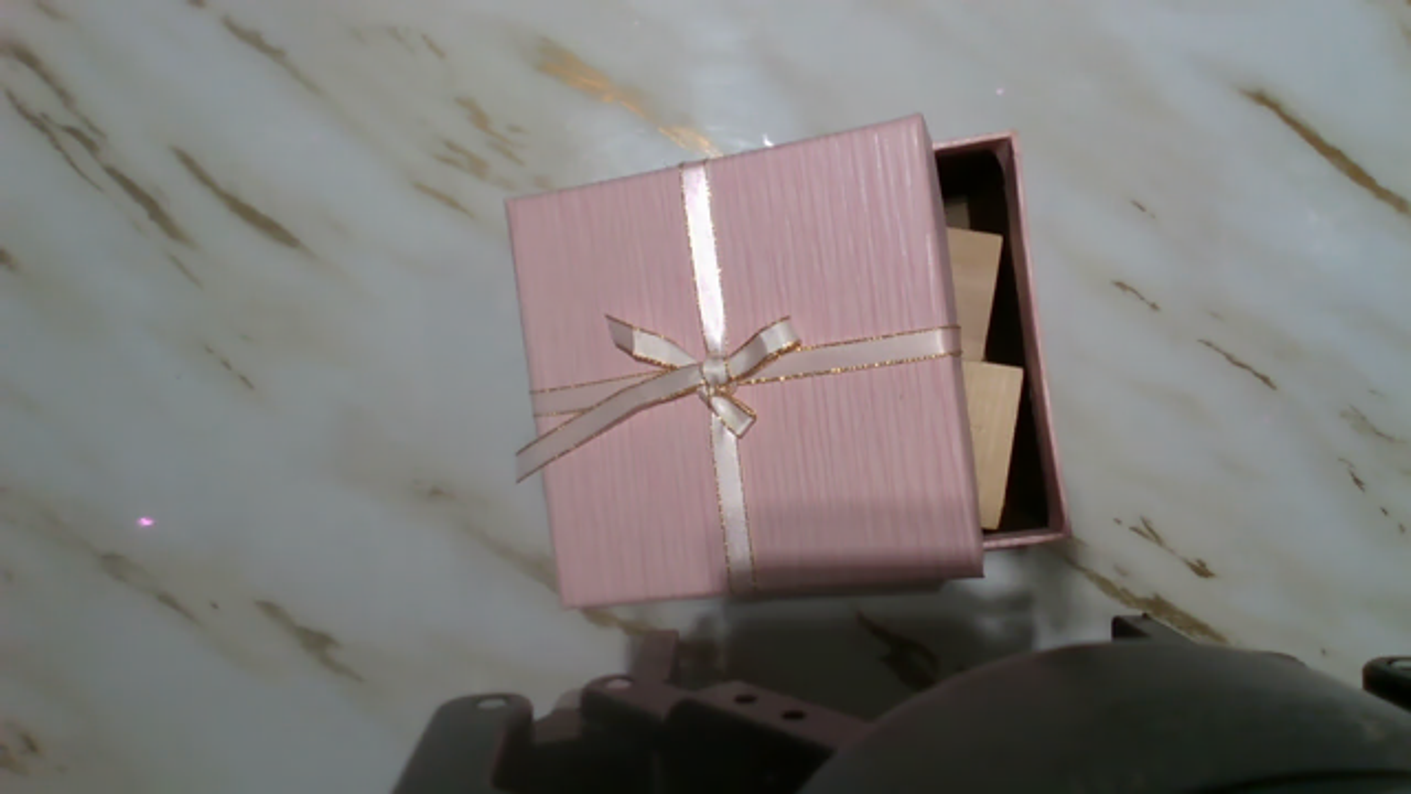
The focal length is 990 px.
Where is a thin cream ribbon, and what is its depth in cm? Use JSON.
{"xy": [600, 404], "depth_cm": 35.1}
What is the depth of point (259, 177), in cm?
42.3
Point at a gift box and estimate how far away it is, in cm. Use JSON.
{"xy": [752, 455], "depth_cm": 33.9}
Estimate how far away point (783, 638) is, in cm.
42.6
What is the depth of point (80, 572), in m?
0.43
